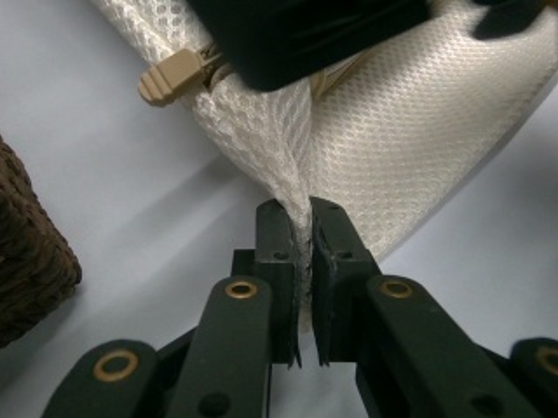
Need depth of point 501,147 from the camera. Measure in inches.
5.7 inches
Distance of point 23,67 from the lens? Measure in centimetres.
13.5 centimetres
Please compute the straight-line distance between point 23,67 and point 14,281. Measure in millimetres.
100 millimetres
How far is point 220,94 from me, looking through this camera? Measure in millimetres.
85 millimetres
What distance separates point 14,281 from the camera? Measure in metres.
0.074 metres
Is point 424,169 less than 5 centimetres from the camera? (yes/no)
No
